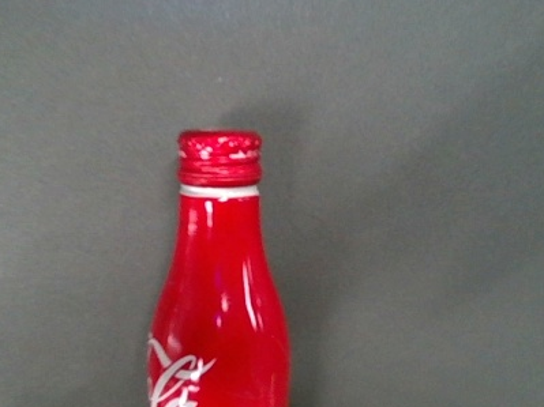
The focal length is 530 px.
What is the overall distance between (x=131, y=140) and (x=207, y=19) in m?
0.051

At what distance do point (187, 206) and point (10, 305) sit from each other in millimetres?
90

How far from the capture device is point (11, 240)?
0.192m

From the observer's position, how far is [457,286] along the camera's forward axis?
0.218m

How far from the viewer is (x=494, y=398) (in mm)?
228

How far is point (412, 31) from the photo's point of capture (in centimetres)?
20.2

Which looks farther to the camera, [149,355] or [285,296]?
[285,296]

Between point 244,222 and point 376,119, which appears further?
point 376,119

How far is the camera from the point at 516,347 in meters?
0.226

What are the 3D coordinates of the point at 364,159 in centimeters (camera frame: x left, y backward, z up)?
(-3.5, -20.6, 1.6)

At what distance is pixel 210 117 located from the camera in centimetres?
19.6

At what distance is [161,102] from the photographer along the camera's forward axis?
193 mm

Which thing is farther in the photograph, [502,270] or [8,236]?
[502,270]

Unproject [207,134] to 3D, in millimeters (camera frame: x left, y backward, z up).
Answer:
(20, -164, 21)

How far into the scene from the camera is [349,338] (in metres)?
0.215

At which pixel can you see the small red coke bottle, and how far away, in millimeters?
[218, 373], 156 millimeters

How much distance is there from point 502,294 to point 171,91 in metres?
0.156

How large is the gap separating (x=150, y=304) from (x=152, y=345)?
0.117 feet
